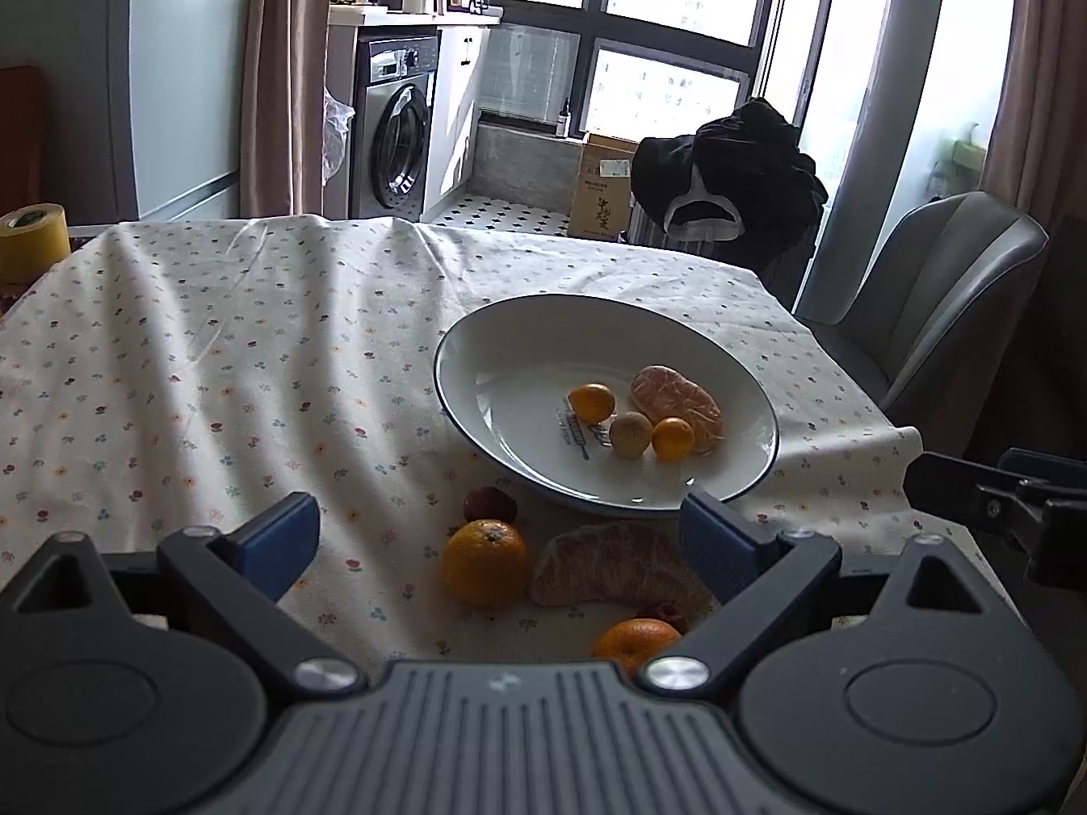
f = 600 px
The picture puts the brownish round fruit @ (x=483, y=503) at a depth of 27.8 centimeters.
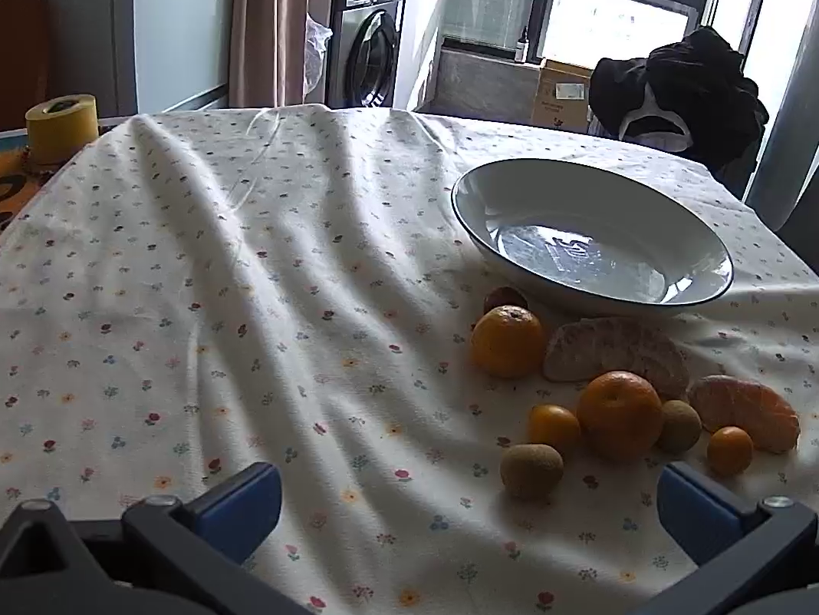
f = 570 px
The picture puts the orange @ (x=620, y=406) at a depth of 25.7 centimeters.
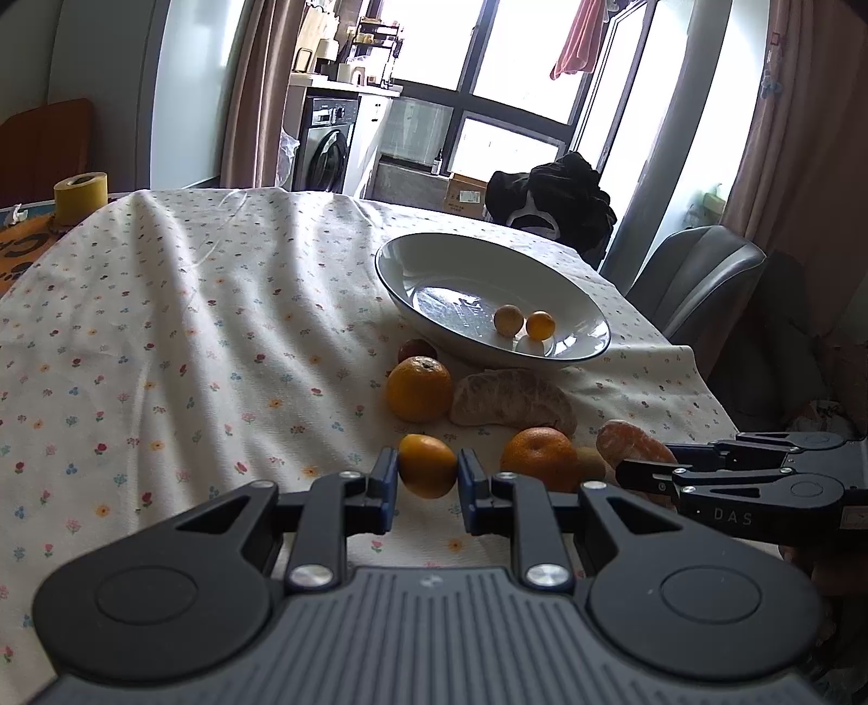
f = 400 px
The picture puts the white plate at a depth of 37.5 centimeters.
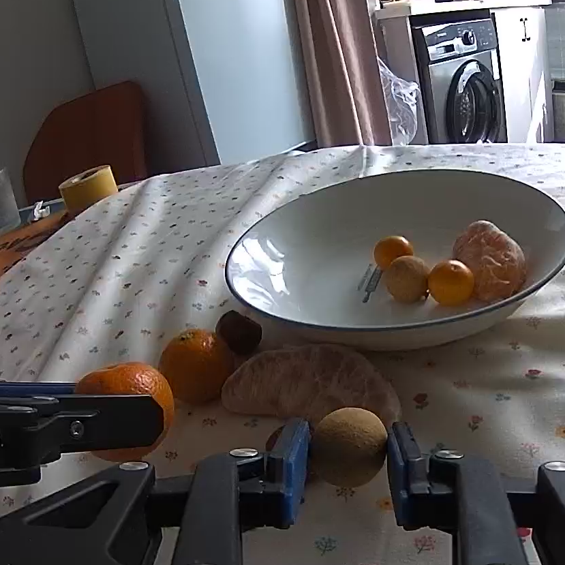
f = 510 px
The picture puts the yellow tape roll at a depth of 61.2 centimeters.
